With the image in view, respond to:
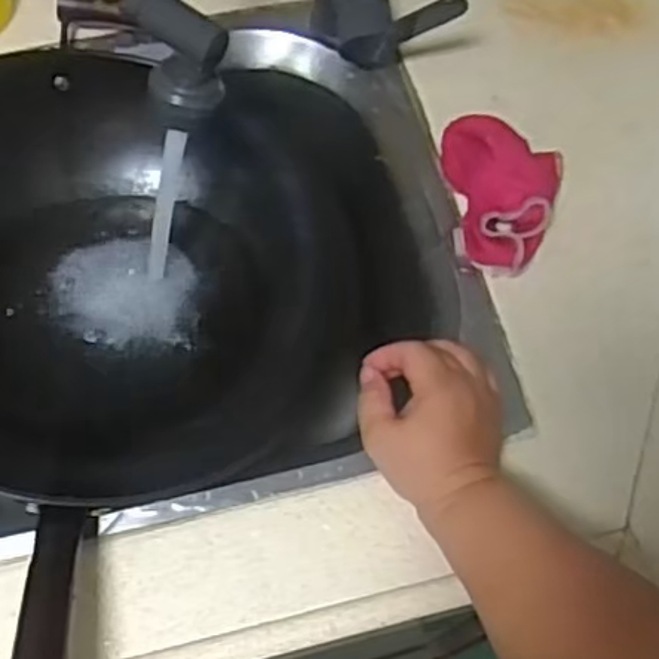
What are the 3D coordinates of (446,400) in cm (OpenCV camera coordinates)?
(6.8, 4.3, 52.4)

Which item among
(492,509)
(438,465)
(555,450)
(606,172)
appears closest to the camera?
(492,509)

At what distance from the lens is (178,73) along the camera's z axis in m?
0.55

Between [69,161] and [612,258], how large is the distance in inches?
16.93

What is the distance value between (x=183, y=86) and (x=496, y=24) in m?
0.32

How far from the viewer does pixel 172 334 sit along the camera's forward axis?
68.5 centimetres

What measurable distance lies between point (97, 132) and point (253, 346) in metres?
0.22

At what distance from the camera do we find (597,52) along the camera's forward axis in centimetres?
74.3

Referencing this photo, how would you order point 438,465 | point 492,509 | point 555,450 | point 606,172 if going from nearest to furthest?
point 492,509 → point 438,465 → point 555,450 → point 606,172

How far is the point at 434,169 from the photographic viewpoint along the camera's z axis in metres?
0.68

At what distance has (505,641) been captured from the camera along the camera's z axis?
450 millimetres

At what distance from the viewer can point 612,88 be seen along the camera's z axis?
2.365 feet

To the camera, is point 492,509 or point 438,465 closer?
point 492,509

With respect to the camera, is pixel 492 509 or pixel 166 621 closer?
pixel 492 509

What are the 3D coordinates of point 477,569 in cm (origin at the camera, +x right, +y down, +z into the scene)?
(7.9, 13.1, 47.0)

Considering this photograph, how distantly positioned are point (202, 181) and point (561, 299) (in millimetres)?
304

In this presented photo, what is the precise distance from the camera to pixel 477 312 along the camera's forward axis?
631mm

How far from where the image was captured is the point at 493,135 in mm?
663

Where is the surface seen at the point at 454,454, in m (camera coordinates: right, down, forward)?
(0.072, 0.075, 0.512)

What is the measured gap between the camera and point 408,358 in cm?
54.5

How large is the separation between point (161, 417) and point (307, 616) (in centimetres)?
18.1

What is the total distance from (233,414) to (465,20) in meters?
0.39
